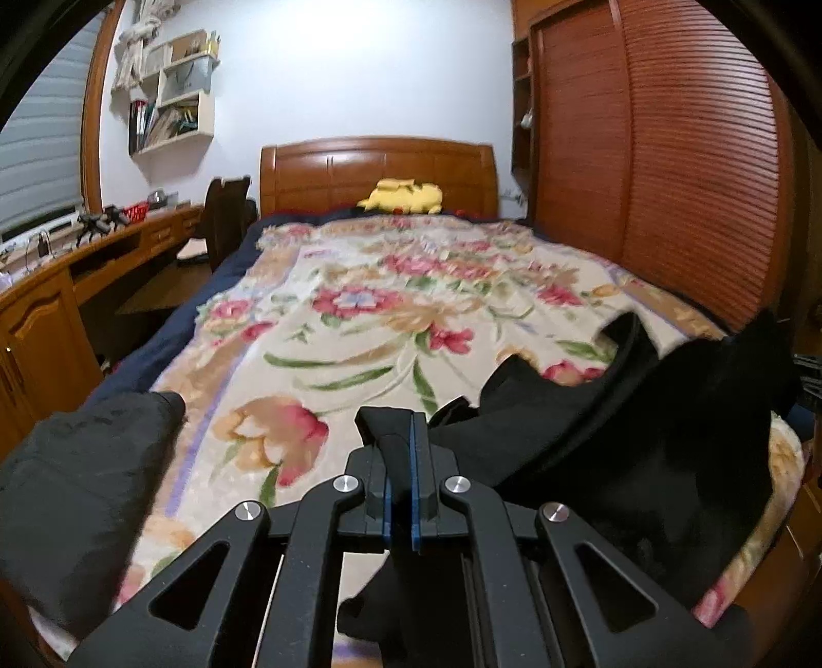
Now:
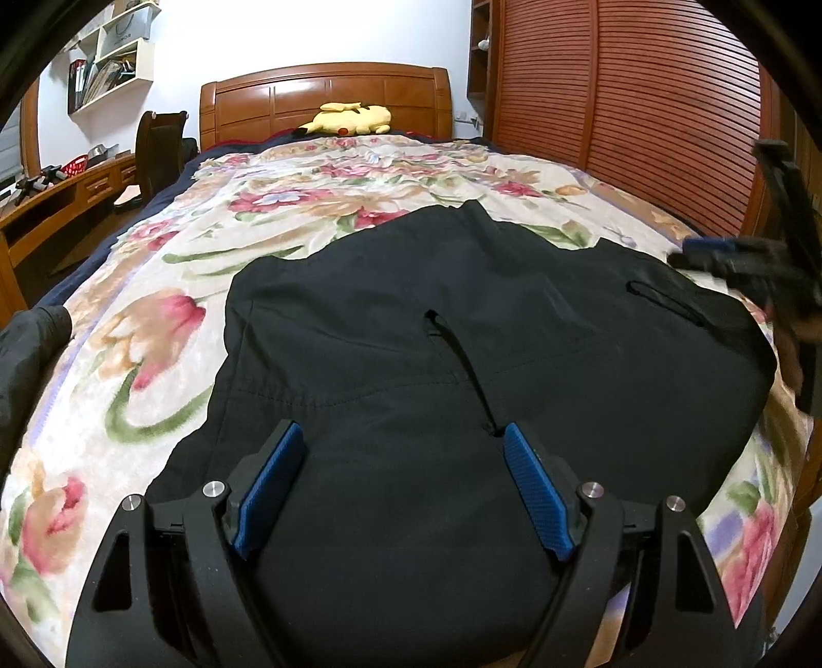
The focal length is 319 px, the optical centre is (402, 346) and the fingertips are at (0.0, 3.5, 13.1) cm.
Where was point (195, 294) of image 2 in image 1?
[313, 407]
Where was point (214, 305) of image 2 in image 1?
[335, 422]
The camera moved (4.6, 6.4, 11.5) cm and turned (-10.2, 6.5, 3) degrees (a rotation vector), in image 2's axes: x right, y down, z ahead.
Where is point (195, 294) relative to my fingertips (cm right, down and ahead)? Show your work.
Match in image 1: (313, 407)
Lens distortion: too large to triangulate
Depth by eye ~ 25.2 cm
Right of the camera ~ -19.4 cm
Down from the camera ~ -4.9 cm
From the fingertips = (right, down, depth) - fingertips = (-19.4, -4.9, 25.2) - (0.0, 3.5, 13.1) = (-19.4, -8.4, 12.1) cm
If I closed now, would that point be between the fingertips? no
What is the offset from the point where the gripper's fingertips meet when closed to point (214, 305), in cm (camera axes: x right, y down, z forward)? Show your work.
Match in image 1: (335, 422)
Lens distortion: too large to triangulate
Depth by eye ~ 23.9 cm
Right of the camera ~ -16.2 cm
Down from the camera ~ -3.6 cm
From the fingertips = (right, down, depth) - fingertips = (-16.2, -3.6, 23.9) - (0.0, 3.5, 13.1) = (-16.2, -7.1, 10.8) cm
If I closed now, would that point be between the fingertips? no
